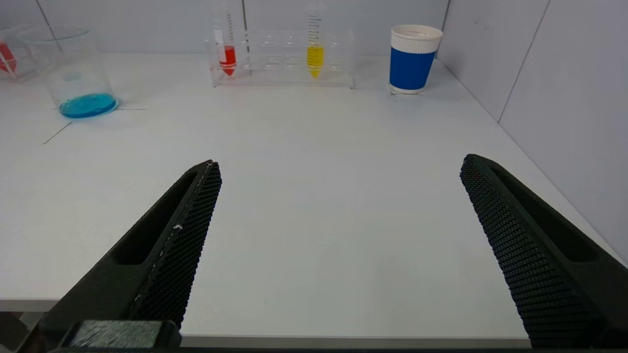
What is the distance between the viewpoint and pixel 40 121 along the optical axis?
0.44 m

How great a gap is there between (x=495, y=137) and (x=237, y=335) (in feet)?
1.29

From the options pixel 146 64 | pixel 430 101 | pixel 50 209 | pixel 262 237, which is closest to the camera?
pixel 262 237

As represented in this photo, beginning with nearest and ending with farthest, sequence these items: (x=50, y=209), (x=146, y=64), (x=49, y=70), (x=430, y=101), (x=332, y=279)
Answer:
(x=332, y=279)
(x=50, y=209)
(x=49, y=70)
(x=430, y=101)
(x=146, y=64)

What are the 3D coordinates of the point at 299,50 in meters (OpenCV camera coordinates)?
(-0.032, -0.249, 0.607)

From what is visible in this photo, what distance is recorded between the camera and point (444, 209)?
313mm

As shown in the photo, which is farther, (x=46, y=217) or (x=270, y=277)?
(x=46, y=217)

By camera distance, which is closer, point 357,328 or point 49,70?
point 357,328

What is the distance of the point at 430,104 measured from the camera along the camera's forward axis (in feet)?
1.63

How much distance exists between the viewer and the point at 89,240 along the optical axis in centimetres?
27.5

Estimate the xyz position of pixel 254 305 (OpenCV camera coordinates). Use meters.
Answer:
(-0.045, 0.090, 0.231)

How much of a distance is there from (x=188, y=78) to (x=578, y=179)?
0.58 m

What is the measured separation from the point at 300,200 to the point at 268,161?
0.08 meters

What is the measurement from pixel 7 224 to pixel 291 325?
27.8 centimetres

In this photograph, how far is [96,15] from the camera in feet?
2.07

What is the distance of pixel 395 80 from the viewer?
51.7 cm

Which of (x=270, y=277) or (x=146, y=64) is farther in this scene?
(x=146, y=64)

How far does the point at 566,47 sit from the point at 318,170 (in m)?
0.29

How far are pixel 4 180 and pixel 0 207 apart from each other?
50mm

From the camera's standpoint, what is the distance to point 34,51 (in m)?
0.39

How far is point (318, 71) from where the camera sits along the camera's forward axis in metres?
0.53

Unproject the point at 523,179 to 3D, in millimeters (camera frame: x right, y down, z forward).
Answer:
(231, -2, 355)

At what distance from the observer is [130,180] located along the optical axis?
1.121 ft
